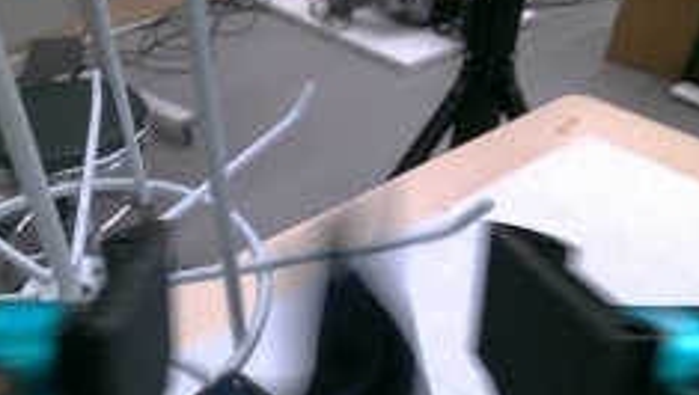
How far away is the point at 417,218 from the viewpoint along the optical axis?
0.54 metres

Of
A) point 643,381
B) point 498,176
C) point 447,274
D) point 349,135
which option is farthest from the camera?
point 349,135

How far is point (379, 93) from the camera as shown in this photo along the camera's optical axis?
2.12m

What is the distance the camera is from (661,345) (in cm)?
7.4

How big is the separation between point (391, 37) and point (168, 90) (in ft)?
2.70

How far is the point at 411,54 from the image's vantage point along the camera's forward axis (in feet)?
7.46

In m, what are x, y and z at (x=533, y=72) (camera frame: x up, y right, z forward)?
(0.409, 0.598, 2.262)

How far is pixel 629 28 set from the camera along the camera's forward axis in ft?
7.35

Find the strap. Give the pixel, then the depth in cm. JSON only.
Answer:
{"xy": [364, 375], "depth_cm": 13.4}

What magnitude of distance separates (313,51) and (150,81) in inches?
23.49

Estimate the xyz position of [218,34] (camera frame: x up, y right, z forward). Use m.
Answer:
(0.630, -0.510, 2.493)

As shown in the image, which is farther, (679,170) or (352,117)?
(352,117)

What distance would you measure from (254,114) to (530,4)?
1.37m

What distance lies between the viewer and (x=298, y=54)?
2352 millimetres

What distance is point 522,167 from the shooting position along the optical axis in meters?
0.62

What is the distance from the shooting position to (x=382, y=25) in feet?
8.12

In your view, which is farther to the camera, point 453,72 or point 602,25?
point 602,25

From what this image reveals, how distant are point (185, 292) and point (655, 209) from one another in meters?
0.37
